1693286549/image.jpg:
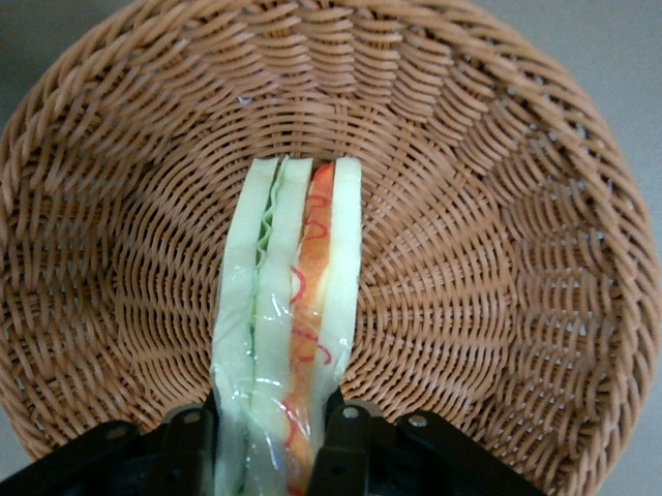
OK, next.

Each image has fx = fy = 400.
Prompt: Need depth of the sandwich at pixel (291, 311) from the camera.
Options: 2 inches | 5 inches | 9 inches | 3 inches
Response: 5 inches

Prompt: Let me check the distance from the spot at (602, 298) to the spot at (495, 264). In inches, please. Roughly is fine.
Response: 2 inches

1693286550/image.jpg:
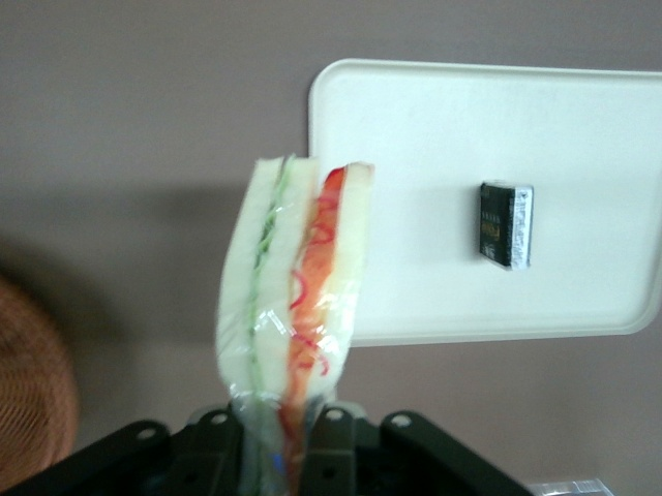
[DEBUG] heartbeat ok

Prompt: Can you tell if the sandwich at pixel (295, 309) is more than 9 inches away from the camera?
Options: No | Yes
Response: No

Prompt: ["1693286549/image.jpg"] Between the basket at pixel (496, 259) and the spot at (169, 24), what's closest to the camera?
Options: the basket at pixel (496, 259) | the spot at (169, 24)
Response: the spot at (169, 24)

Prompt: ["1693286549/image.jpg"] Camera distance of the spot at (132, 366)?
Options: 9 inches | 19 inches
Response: 9 inches

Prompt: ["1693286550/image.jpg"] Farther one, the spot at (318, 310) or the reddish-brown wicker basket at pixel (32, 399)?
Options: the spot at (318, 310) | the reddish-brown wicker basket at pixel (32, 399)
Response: the reddish-brown wicker basket at pixel (32, 399)

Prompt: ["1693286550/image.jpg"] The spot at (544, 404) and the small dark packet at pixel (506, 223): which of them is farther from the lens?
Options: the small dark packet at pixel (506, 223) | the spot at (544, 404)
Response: the spot at (544, 404)

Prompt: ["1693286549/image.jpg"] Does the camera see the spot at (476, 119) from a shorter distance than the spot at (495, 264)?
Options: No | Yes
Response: Yes

